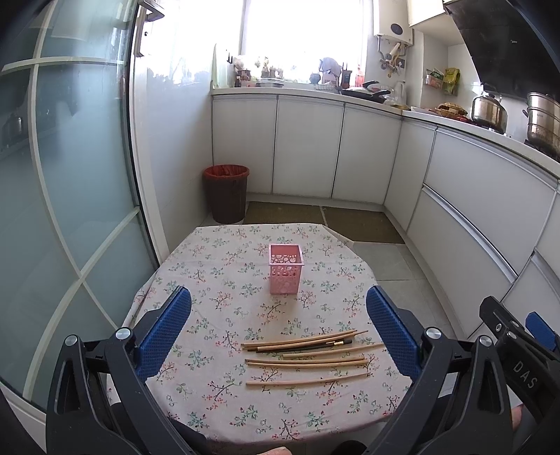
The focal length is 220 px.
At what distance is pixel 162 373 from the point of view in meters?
0.299

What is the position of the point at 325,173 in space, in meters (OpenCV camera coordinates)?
(0.296, -0.360, 1.356)

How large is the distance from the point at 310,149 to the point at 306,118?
7.95 inches

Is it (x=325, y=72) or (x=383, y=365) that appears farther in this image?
(x=325, y=72)

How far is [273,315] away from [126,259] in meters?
0.382

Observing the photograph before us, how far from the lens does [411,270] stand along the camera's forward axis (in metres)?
0.988

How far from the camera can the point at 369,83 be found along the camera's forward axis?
1180mm

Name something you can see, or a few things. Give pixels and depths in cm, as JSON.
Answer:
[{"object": "holder", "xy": [285, 268], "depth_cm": 47.0}, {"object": "chopsticks", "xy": [308, 354], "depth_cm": 37.4}, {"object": "tabletop", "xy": [210, 266], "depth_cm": 58.0}]

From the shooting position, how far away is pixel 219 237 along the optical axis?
0.693m

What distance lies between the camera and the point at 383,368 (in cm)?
34.0

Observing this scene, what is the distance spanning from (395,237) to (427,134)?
26.42 inches

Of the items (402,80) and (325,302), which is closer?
(325,302)

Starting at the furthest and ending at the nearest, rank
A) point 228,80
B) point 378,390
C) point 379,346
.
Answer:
1. point 228,80
2. point 379,346
3. point 378,390

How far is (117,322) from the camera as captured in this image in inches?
14.24

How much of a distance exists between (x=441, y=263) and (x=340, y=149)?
2.931ft

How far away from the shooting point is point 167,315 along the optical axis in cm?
8.5

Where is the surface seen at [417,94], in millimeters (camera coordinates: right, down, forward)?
(1096, -1076, 1212)

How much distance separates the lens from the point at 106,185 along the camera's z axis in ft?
1.118
